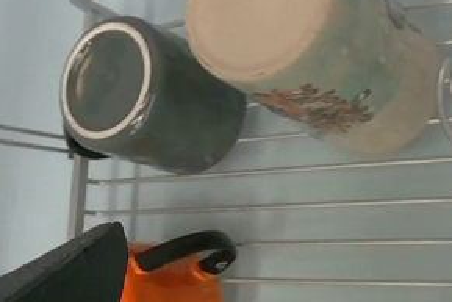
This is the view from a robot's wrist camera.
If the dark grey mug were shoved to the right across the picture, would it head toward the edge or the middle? The middle.
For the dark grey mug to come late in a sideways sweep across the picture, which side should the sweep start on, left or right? Right.
